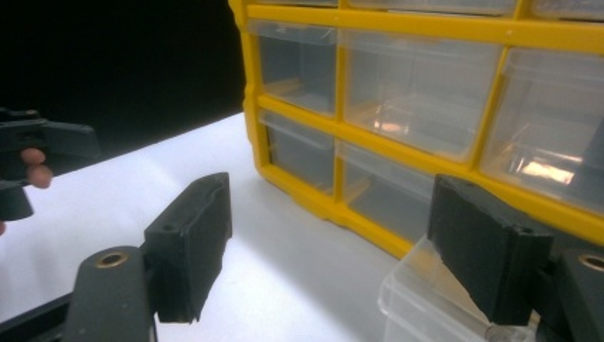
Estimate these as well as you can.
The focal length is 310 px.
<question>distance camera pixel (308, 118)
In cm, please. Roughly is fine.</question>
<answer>31</answer>
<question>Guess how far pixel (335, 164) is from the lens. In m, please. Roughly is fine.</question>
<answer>0.31</answer>
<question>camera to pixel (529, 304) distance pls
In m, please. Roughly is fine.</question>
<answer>0.07</answer>
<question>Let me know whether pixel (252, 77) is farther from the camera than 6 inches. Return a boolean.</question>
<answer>true</answer>
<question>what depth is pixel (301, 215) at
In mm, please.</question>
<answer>360</answer>
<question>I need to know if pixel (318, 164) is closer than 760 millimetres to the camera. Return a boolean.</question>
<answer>true</answer>
